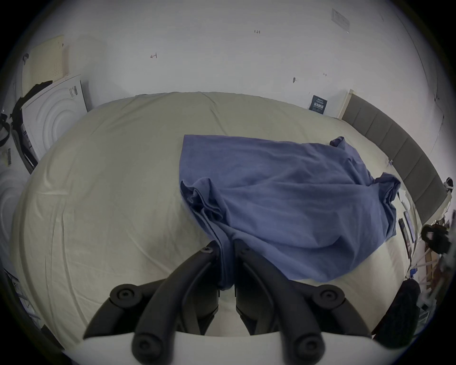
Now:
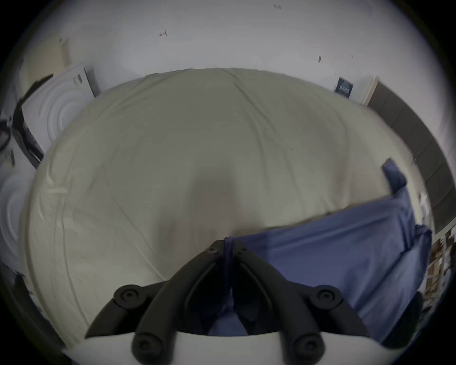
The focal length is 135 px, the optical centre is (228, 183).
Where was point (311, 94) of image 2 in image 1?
[280, 114]
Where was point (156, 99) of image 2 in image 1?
[145, 121]
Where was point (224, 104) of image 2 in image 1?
[198, 128]
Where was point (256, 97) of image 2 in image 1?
[226, 121]
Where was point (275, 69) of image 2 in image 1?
[253, 92]
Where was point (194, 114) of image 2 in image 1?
[174, 136]
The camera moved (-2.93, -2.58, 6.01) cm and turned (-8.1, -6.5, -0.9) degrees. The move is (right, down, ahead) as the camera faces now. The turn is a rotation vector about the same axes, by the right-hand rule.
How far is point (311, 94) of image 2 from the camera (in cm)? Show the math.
Match in image 1: (280, 114)
Lens distortion: too large to triangulate
Depth by eye: about 37.8 cm
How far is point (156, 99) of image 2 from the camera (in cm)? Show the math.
Match in image 1: (145, 121)
Lens distortion: too large to triangulate
Depth by eye: about 27.4 cm
